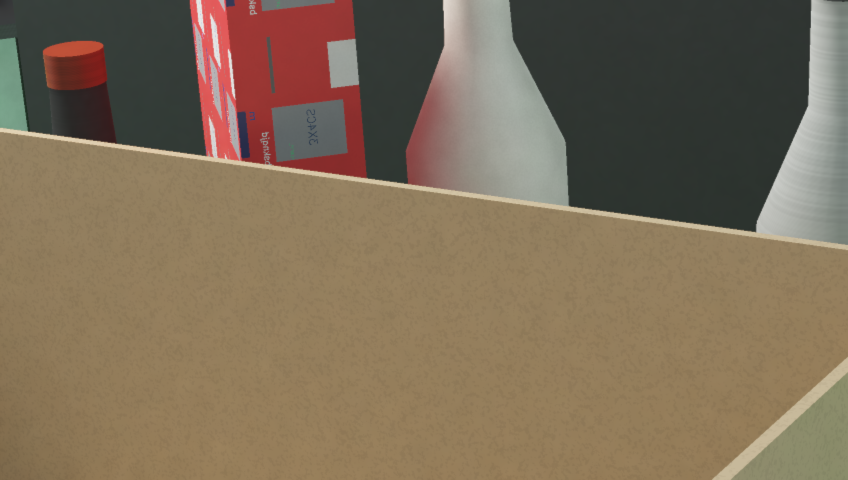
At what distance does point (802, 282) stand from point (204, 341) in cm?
29.6

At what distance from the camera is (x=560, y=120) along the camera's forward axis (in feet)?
4.61

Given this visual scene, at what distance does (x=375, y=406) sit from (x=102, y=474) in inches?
6.89

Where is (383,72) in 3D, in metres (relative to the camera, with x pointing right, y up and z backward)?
(-0.027, 0.110, -1.474)

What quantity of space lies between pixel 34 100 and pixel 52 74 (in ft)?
1.91

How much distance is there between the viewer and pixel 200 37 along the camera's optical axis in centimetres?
110.3

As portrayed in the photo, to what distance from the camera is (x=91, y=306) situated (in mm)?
1024

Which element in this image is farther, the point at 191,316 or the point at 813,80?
the point at 191,316

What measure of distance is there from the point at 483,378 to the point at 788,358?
0.14 metres

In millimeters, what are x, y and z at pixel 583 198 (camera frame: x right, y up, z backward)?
(101, 26, -1412)

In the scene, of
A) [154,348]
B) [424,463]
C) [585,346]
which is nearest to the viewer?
[585,346]

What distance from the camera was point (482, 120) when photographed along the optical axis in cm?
102.6

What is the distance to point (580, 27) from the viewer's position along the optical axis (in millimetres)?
1373

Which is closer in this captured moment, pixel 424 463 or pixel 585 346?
pixel 585 346

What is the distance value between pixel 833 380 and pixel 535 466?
0.24m

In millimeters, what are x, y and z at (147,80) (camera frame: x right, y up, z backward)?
(-198, 114, -1601)

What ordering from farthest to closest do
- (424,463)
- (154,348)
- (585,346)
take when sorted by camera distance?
1. (154,348)
2. (424,463)
3. (585,346)

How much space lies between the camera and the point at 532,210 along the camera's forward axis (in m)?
0.87

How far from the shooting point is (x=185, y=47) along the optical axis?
157.0cm

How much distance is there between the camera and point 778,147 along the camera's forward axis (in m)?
1.32

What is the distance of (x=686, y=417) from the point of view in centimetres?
86.2

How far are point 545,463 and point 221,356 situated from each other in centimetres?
16.6
